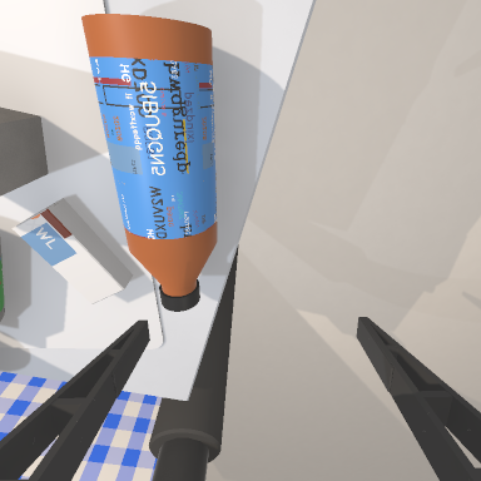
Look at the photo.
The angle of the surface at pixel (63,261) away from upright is 90 deg.
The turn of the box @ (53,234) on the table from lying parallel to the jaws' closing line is 63 deg.
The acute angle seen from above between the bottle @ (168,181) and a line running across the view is 89 deg.
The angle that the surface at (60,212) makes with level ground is 89 deg.
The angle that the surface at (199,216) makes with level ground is 49 deg.
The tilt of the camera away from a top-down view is 30 deg.
